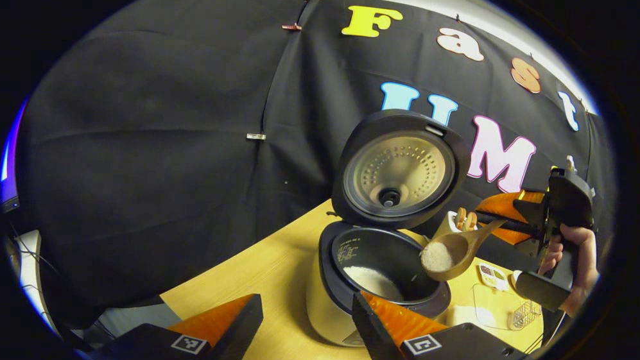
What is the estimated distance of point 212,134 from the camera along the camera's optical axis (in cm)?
70.9

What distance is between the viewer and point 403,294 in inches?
13.18

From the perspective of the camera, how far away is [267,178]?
3.305ft

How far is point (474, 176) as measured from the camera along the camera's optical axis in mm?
680

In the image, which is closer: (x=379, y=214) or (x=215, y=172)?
(x=379, y=214)

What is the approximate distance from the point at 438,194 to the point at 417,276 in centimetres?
18.7

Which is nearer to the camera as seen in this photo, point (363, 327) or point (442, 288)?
point (363, 327)

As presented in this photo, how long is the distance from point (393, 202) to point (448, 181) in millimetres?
119

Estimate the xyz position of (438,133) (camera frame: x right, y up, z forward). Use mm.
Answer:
(179, 85, 269)

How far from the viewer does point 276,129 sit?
3.186ft

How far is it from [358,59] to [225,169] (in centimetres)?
84.9

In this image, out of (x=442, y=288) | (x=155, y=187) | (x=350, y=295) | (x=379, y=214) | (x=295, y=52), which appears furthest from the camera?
(x=295, y=52)

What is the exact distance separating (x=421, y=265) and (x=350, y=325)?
0.210 m

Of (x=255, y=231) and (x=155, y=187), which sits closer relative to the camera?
(x=155, y=187)

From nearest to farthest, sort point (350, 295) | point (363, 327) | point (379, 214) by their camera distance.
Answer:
point (363, 327)
point (350, 295)
point (379, 214)

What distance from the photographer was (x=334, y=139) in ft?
2.896

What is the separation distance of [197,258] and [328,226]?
772mm

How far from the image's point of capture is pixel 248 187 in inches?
39.51

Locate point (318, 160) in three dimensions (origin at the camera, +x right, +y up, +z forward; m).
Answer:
(-0.005, 0.106, 0.948)

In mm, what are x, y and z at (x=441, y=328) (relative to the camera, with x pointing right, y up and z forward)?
(67, -85, 65)

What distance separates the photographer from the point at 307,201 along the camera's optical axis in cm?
96.8

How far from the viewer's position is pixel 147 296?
0.500m

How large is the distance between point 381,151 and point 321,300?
269 mm
